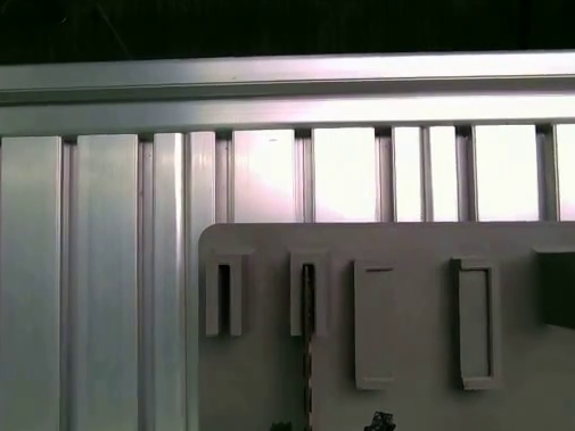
Q1. For this image, determine the depth of the spot at pixel (248, 296).
A1. 208 millimeters

Q2. which one is more distant the spot at pixel (557, 308) or the spot at pixel (561, 8)
A2. the spot at pixel (561, 8)

Q3. farther from camera: the spot at pixel (352, 49) or the spot at pixel (410, 378)?
A3. the spot at pixel (352, 49)

Q4. depth from camera for the spot at pixel (307, 337)
A4. 198 millimeters

Q5. The spot at pixel (557, 308) and the spot at pixel (499, 395): distance?
A5. 49 millimeters

Q6. What's the range from the camera to the spot at pixel (499, 395)?
A6. 206 millimeters

Q7. What's the length of the vector from the spot at pixel (307, 337) to the spot at pixel (410, 378)?
A7. 55 millimeters

